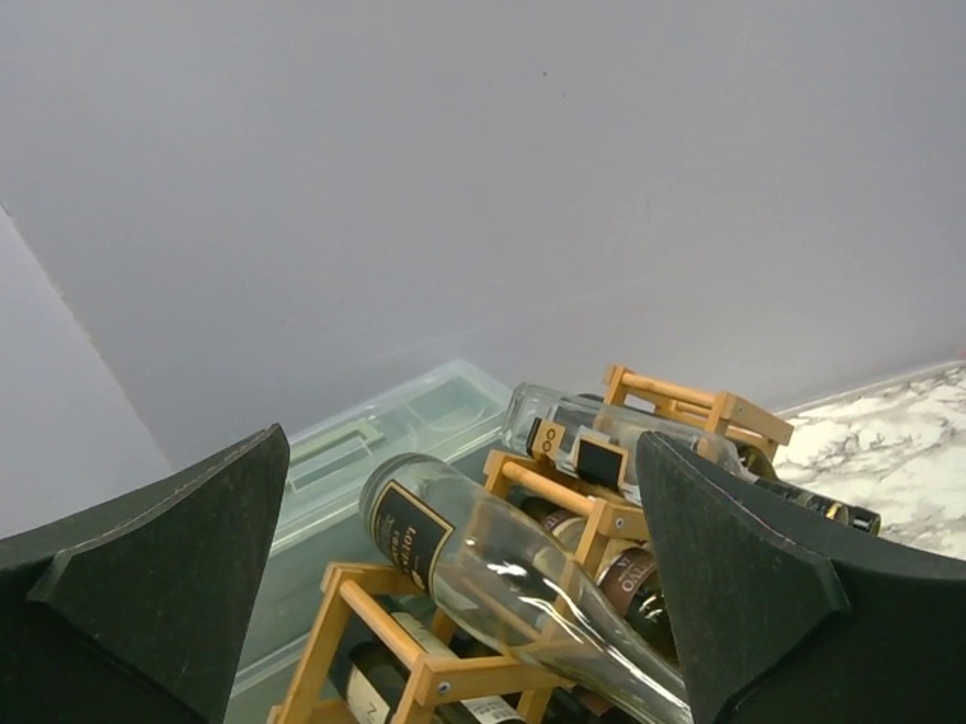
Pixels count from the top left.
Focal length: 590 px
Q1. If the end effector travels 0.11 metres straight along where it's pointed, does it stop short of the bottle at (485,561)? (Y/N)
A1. N.

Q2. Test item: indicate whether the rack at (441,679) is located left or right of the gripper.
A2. Left.

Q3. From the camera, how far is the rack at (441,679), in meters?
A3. Around 0.314 metres.

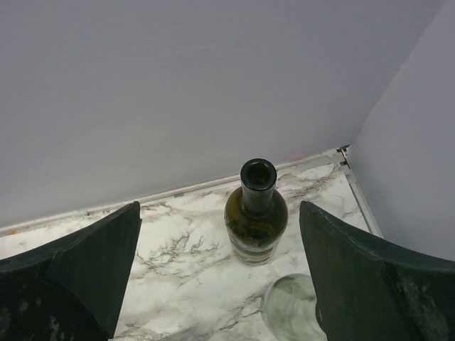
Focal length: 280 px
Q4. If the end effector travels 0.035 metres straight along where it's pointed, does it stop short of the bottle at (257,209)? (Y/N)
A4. Y.

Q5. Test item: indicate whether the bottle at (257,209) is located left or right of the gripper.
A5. Right.

